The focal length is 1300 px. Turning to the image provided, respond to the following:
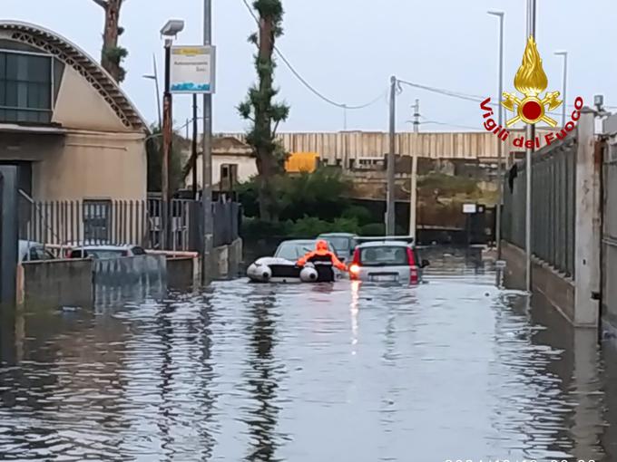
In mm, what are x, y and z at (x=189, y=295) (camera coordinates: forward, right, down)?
(29016, -2663, 1448)

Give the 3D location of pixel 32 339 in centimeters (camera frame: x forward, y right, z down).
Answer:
(1842, -392, 154)

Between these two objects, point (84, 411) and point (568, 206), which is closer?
point (84, 411)

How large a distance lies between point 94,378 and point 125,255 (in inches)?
602

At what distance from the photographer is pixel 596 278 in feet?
63.9

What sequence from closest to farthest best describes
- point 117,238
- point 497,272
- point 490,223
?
point 117,238 → point 497,272 → point 490,223

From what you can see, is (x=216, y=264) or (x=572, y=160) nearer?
(x=572, y=160)

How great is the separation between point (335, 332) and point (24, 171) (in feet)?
91.6

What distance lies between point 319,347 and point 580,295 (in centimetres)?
456

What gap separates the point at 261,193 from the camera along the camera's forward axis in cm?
7138

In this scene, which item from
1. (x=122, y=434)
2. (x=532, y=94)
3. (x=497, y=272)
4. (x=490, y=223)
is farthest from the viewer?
(x=490, y=223)

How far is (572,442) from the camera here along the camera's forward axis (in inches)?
413

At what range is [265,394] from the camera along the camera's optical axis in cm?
1305

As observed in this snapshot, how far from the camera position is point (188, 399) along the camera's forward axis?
12758 millimetres

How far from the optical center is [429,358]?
16.2 metres

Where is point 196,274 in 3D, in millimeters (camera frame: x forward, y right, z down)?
(37000, -3189, 1253)

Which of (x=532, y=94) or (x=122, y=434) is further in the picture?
(x=532, y=94)

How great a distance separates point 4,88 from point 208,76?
8.87 meters

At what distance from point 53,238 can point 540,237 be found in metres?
11.9

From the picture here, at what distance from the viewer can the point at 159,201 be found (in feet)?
137

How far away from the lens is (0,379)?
1422cm

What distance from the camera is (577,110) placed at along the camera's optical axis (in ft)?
68.6

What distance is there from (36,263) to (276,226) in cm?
4941
